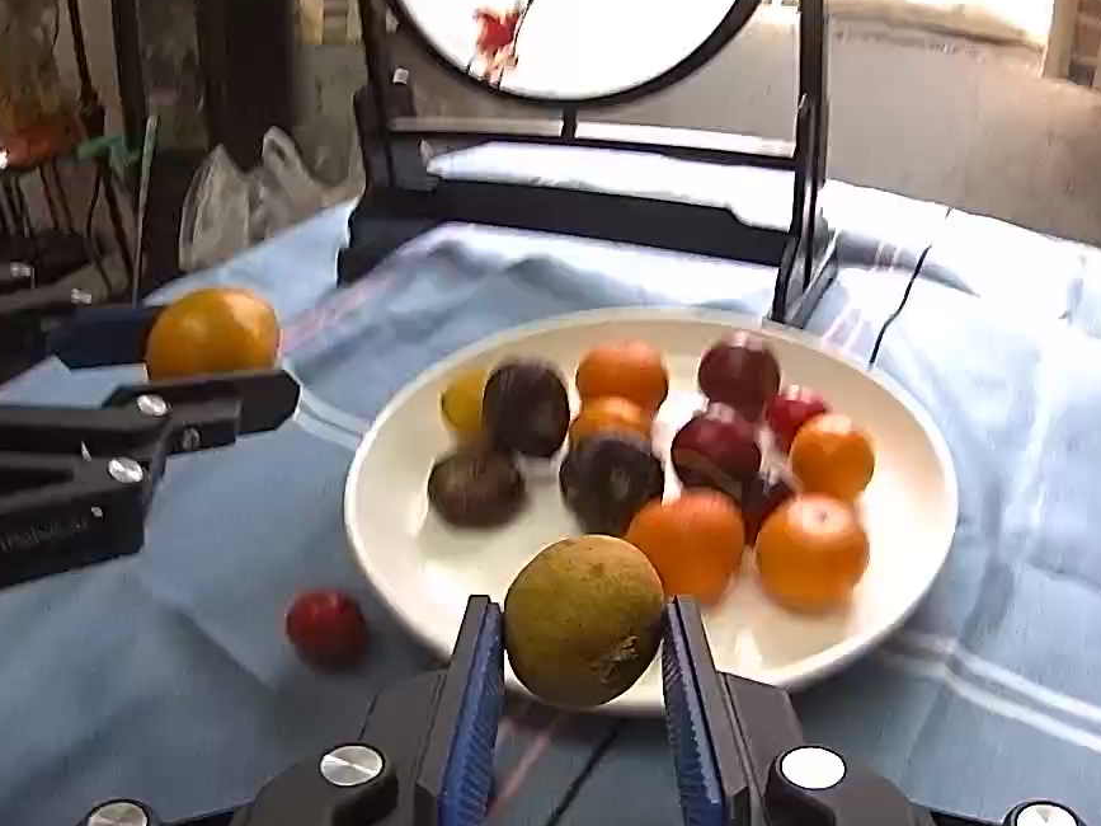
1. For someone opposite the camera, to bring the orange at (808, 545) closer to the motion-blurred dark fruit at (526, 408), should I say move it to your left or right?
Options: right | left
right
2. A guess about which side of the orange at (808, 545) the motion-blurred dark fruit at (526, 408) is on turned out incorrect. Which side was guessed, right or left?
Options: left | right
right
